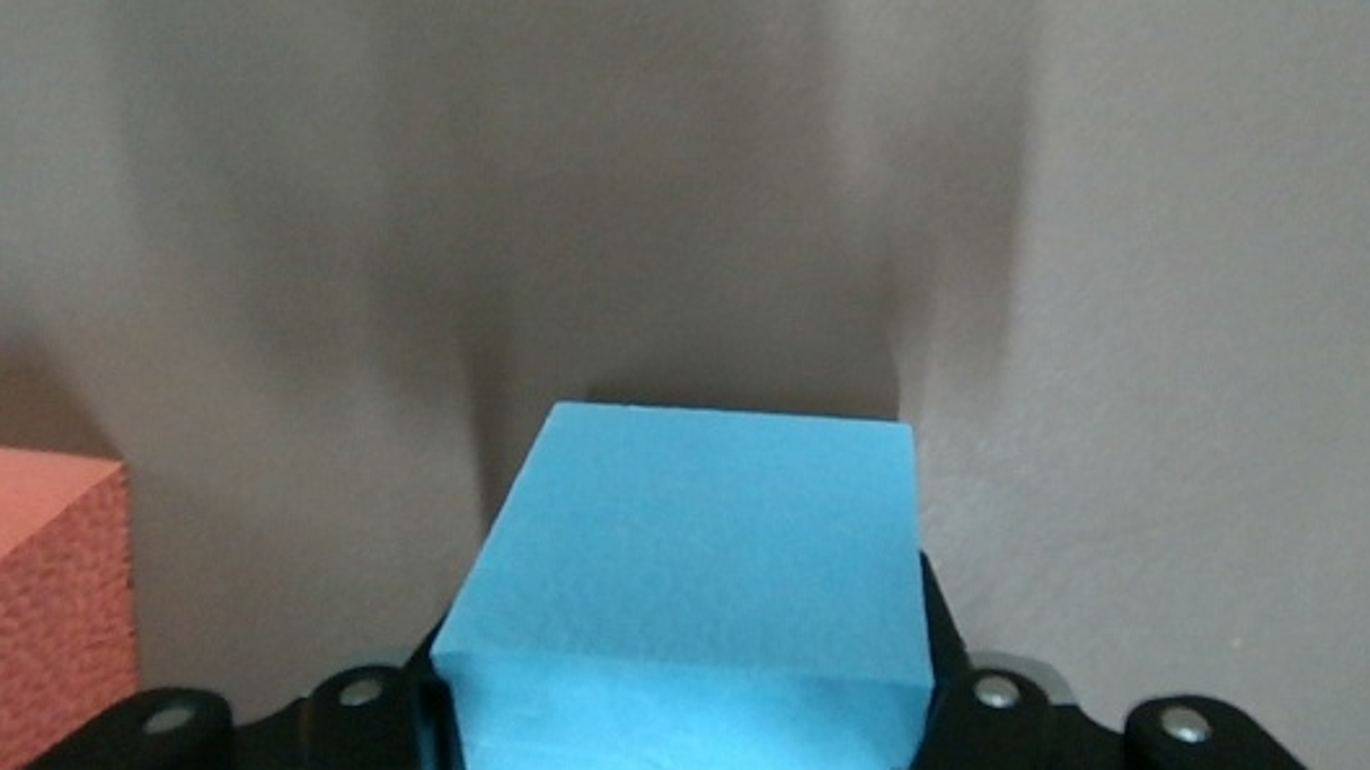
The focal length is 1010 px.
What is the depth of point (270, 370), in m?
0.173
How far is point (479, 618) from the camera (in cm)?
11.7
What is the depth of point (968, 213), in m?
0.163
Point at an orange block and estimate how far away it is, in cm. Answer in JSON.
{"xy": [34, 626], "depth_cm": 15.9}
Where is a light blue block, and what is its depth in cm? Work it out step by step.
Location: (686, 639)
Edges: (440, 634), (926, 634)
Span in pixels = 926 - 440 = 486 px
True span ~ 5.7 cm
Depth = focal length * true span / span in pixels = 1010 * 5.7 / 486 = 11.8 cm
